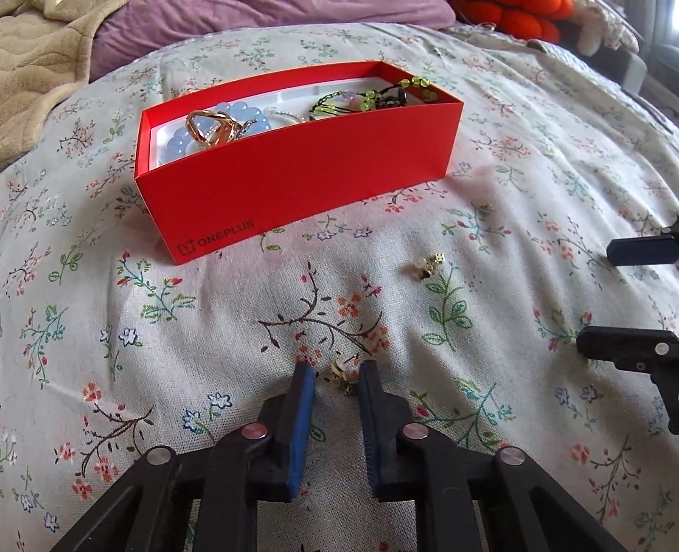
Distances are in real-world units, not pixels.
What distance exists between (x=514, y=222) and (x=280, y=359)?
0.15 m

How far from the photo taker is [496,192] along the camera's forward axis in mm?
177

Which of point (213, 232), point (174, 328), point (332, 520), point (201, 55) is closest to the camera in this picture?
point (332, 520)

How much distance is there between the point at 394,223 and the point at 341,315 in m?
0.06

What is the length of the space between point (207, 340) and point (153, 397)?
1.35 inches

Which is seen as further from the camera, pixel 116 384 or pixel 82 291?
pixel 82 291

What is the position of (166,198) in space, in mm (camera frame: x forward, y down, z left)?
(119, -38, 77)

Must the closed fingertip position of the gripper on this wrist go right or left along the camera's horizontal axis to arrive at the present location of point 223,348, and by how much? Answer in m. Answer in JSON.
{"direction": "left", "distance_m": 0.048}

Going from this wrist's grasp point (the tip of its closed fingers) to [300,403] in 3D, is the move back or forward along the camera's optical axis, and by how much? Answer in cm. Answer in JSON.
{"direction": "back", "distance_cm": 4.2}

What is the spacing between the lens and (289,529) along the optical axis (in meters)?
0.08

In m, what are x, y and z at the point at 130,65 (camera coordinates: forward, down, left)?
(0.295, -0.325, 0.310)

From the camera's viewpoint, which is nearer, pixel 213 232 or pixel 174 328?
pixel 174 328

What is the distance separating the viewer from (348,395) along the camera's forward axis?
0.11 meters

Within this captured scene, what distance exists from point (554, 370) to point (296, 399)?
115 millimetres

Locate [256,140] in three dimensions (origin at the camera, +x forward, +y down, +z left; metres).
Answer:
(0.121, -0.062, 0.036)

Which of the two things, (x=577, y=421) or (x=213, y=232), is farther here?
(x=213, y=232)

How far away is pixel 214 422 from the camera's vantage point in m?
0.10

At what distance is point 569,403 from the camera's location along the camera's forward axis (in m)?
0.10

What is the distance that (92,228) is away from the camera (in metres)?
0.15

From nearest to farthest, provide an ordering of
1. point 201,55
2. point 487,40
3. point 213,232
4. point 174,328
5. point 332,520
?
point 332,520 < point 174,328 < point 213,232 < point 201,55 < point 487,40

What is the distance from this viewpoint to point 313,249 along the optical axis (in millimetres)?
151

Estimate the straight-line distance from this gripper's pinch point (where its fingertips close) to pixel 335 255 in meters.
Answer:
0.05

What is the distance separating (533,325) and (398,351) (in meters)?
0.07

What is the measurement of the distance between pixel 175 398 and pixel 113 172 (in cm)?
19.8

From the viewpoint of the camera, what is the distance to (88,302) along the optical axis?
4.85 inches

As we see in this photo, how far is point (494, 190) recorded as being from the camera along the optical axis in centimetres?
17.8

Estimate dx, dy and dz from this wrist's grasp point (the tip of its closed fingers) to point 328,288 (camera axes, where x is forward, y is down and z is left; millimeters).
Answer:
(7, -33, 5)
